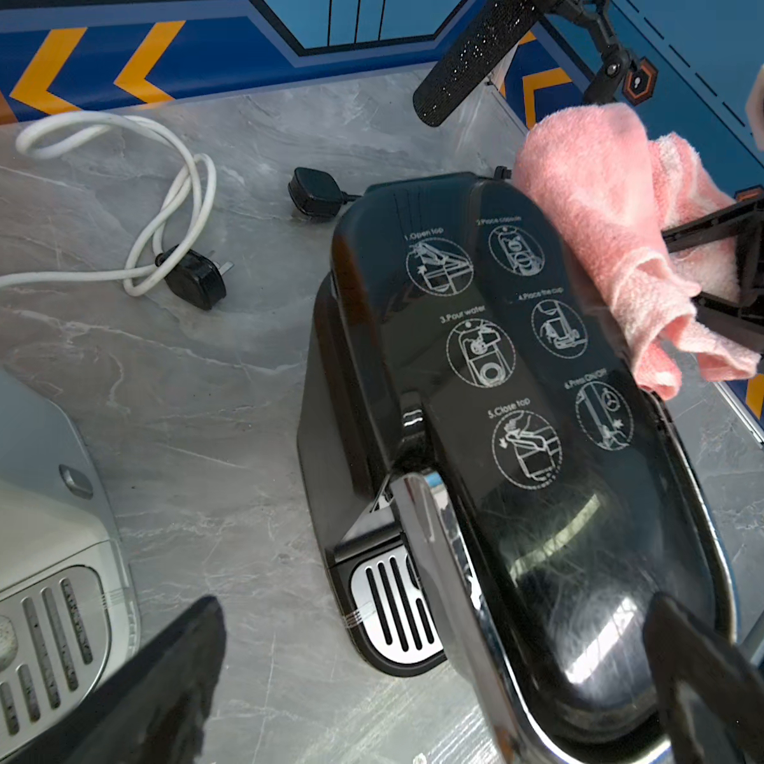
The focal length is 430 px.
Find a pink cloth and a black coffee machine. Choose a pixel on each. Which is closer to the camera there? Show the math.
Pink cloth: pixel (614, 186), depth ~ 19.5 cm
Black coffee machine: pixel (509, 510), depth ~ 11.9 cm
Compare the depths: 11.9 < 19.5
Answer: black coffee machine
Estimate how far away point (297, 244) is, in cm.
41.4
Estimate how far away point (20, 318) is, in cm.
31.8
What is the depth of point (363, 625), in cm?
28.8
